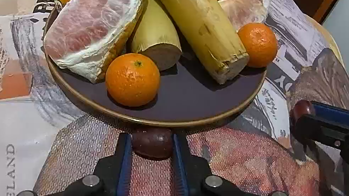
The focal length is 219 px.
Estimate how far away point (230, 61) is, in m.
0.136
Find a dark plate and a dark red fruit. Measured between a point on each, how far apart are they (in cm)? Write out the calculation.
Dark plate: at (189, 104), depth ≈ 14.7 cm
Dark red fruit: at (153, 150), depth ≈ 11.8 cm
Gap across the image ≈ 3.3 cm
Depth gap = 14.7 − 11.8 = 2.9 cm
Distance = √(gap across the image² + depth gap²) = √(3.3² + 2.9²) = 4.4 cm
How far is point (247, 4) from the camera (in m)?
0.180
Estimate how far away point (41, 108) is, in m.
0.129
